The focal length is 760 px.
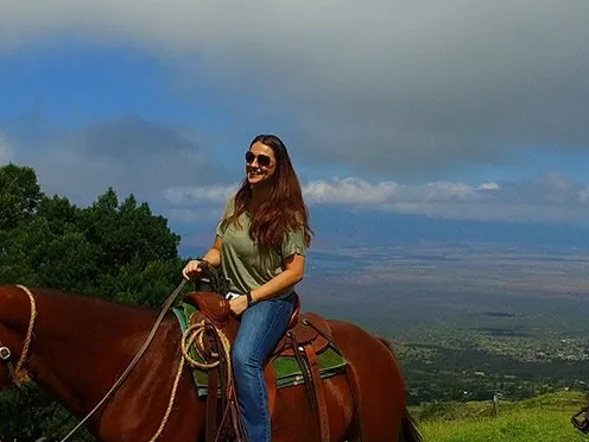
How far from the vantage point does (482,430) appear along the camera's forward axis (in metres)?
15.5

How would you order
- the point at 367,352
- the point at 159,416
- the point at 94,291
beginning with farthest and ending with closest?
1. the point at 94,291
2. the point at 367,352
3. the point at 159,416

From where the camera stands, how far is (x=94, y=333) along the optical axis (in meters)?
5.00

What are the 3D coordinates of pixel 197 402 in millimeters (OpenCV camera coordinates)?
(-630, 1172, 4961)

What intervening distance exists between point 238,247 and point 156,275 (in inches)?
1102

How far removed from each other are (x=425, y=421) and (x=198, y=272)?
2395 centimetres

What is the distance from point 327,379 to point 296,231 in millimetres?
1232

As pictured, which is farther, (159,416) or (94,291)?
(94,291)

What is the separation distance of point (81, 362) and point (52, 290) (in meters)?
0.55

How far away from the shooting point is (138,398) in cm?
488

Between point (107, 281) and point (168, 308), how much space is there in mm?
28448

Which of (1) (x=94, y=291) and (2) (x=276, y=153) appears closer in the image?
(2) (x=276, y=153)

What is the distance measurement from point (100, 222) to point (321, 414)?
31.4m

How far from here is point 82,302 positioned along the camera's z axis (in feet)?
16.7

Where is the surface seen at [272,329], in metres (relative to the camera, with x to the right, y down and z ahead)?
(-0.15, 0.74, 5.24)

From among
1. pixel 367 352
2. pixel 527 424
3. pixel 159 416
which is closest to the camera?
pixel 159 416

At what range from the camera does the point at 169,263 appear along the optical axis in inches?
1346

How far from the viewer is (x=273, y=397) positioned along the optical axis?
5228mm

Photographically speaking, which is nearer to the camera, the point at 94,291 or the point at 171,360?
the point at 171,360

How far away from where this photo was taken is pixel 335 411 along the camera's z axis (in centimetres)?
571

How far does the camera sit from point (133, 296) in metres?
31.1

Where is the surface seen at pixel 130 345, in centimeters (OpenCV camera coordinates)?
(-109, 82, 505)

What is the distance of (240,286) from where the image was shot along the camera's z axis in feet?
17.7
